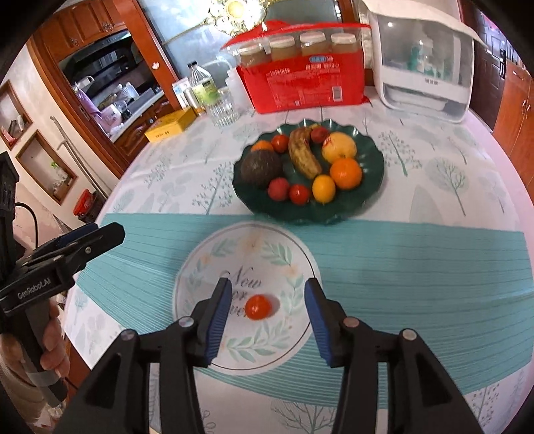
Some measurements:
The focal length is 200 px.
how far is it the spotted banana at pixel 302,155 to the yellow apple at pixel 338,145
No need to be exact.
Approx. 57 mm.
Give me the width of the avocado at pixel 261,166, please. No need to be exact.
Approx. 65 mm.
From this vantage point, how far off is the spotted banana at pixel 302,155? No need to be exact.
Approx. 284 mm.
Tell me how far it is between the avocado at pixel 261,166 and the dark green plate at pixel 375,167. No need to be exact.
Approx. 167 mm.
